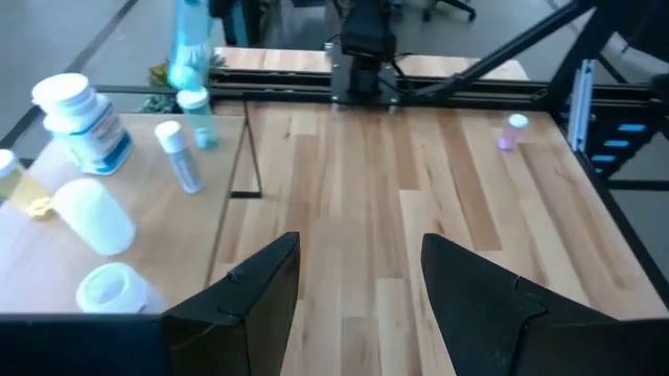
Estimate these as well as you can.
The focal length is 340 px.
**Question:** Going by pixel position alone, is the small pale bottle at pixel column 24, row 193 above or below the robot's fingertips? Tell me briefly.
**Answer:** In the picture, the small pale bottle at pixel column 24, row 193 is above the robot's fingertips.

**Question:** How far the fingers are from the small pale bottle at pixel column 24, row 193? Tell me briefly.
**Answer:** 31.4 cm from the fingertips.

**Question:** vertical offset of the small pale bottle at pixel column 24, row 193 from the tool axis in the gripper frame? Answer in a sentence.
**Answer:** It's 4.0 cm down in the gripper's frame.

